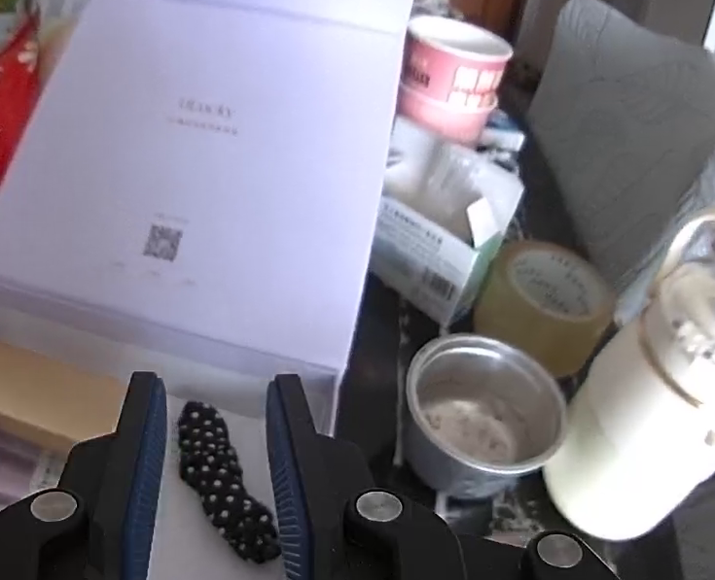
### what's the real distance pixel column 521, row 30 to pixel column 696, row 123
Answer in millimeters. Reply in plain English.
Close to 3419 millimetres.

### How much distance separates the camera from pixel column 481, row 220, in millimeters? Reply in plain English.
It's 406 millimetres away.

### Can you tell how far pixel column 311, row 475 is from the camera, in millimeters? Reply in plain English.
Approximately 94 millimetres.

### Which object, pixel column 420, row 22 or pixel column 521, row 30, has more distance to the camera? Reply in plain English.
I'd go with pixel column 521, row 30.

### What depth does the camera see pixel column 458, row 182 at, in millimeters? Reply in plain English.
Roughly 413 millimetres.

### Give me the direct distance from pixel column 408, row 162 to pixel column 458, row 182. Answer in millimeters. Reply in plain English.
Close to 48 millimetres.

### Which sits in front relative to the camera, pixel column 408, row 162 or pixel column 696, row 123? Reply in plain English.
Pixel column 408, row 162, by the look of it.

